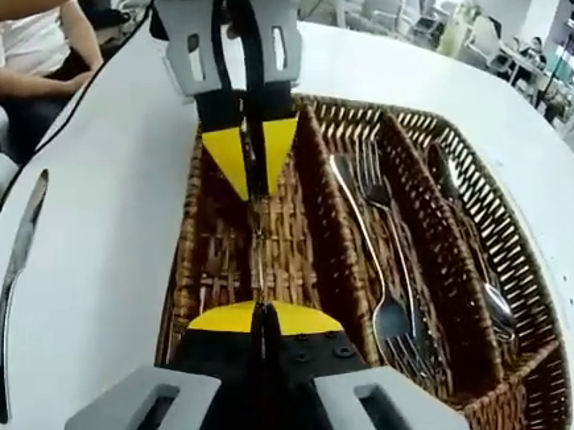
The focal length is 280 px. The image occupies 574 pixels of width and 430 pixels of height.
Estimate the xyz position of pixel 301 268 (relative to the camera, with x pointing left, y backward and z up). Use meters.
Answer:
(-0.010, -0.182, -0.035)

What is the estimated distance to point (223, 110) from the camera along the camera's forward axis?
140 mm

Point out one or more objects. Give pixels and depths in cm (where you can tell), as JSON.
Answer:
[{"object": "loose knife", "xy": [11, 285]}, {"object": "tray", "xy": [541, 410]}, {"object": "round white table", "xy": [99, 272], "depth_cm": 15.5}]

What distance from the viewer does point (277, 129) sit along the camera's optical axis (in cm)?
15.5

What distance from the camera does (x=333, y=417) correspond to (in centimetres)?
5.0

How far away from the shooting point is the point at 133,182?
0.671ft

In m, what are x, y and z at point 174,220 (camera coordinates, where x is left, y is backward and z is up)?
(0.081, -0.192, -0.005)

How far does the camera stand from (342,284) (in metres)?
0.148

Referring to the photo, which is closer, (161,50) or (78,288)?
(78,288)

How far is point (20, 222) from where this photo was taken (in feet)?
0.506

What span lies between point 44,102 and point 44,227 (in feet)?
2.144

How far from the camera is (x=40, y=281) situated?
0.136 metres

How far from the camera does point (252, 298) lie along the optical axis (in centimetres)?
16.4

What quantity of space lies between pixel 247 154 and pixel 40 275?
174mm

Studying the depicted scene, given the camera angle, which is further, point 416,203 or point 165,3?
point 416,203

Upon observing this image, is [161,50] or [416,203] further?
[161,50]

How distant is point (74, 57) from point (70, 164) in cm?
84.2

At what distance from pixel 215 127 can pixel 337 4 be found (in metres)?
2.347
